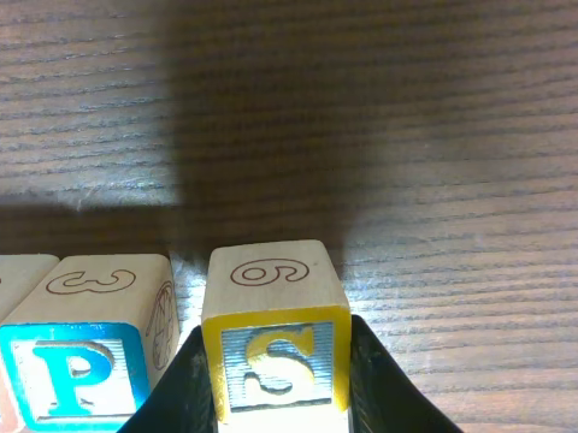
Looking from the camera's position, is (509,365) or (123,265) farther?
(509,365)

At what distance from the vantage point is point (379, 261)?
0.358 ft

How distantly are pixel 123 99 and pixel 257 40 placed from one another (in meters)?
0.034

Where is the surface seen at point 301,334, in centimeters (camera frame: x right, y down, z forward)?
(0.2, 2.4, 7.9)

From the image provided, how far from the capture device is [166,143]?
93mm

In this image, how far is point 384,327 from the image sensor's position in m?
0.118

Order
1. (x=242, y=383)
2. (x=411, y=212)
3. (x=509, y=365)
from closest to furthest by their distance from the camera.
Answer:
(x=242, y=383) < (x=411, y=212) < (x=509, y=365)

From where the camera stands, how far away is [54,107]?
0.289 ft

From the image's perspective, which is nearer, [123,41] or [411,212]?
[123,41]

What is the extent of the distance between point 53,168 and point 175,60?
0.133 ft

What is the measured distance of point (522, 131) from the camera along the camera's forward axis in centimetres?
9.9

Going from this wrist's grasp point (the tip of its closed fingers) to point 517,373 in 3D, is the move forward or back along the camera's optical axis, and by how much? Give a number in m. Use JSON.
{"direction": "forward", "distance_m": 0.033}

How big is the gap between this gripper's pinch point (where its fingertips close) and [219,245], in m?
0.031

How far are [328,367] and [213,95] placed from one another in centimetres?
6.4

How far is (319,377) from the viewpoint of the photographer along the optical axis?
8.1 centimetres

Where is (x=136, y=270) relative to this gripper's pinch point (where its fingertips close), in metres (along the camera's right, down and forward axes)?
(-0.032, -0.021, 0.001)

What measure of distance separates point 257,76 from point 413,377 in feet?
0.335

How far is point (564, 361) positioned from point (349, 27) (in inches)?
4.77

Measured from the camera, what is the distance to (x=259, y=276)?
90mm

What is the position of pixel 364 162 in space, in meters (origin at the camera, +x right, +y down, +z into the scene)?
(0.019, -0.013, 0.098)

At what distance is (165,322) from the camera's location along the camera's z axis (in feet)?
0.317

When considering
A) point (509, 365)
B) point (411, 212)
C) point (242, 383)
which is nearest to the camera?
point (242, 383)

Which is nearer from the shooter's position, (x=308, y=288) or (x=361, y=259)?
(x=308, y=288)

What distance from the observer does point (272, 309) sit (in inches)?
3.07

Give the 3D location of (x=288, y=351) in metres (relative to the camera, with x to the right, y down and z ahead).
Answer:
(0.000, 0.028, 0.080)

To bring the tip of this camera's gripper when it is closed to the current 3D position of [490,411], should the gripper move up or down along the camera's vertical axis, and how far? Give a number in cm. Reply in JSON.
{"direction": "down", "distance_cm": 3.1}

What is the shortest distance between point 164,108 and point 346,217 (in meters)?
0.053
